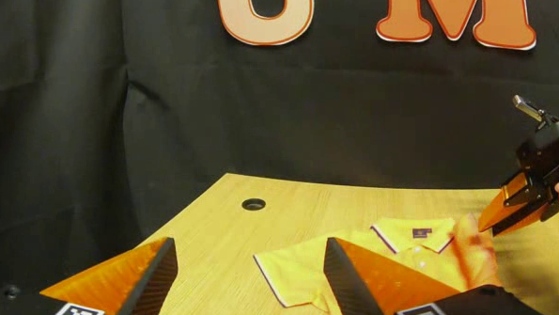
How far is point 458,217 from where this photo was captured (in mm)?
580

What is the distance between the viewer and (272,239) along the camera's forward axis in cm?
58.4

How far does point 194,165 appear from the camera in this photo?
90.0 centimetres

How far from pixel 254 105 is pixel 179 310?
0.58 metres

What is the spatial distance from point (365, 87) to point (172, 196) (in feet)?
2.22

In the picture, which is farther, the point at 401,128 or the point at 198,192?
the point at 198,192

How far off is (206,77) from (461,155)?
0.73m

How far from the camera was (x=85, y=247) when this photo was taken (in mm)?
737

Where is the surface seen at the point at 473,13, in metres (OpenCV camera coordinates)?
(0.437, -0.325, 0.482)

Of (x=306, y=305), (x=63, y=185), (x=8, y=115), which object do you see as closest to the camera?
(x=306, y=305)

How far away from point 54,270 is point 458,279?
985 mm

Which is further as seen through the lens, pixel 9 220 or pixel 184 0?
pixel 184 0

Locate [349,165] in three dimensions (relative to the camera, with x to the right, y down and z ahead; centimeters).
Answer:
(18.3, 2.5, 76.8)

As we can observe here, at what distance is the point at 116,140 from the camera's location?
80.8 cm

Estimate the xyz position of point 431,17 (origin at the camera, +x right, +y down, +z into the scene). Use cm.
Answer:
(34.2, -32.5, 52.7)

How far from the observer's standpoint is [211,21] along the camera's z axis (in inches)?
28.66

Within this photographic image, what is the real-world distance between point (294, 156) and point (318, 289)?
446 millimetres

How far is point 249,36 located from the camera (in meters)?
0.70

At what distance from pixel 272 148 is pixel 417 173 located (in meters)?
0.40

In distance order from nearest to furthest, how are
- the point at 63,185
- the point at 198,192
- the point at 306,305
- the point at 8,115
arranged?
1. the point at 306,305
2. the point at 8,115
3. the point at 63,185
4. the point at 198,192

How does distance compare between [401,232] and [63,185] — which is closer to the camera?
[401,232]

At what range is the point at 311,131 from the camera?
0.76m

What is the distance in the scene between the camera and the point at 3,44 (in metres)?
0.45
